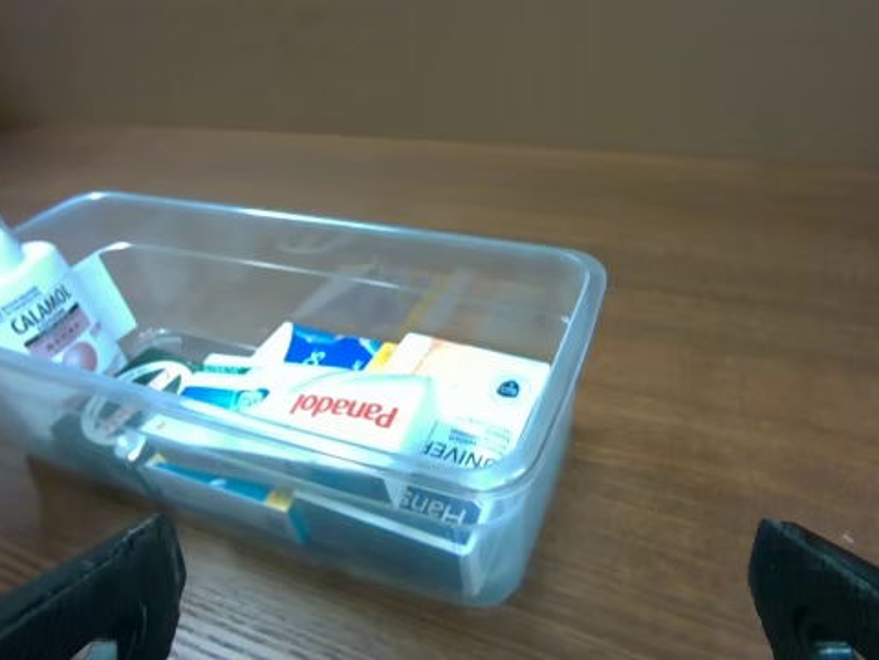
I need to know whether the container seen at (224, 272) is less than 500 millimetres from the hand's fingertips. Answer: yep
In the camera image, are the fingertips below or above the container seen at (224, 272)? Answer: below
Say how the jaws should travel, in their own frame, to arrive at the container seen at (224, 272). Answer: left by 157 millimetres, down by 47 millimetres, forward by 266 millimetres
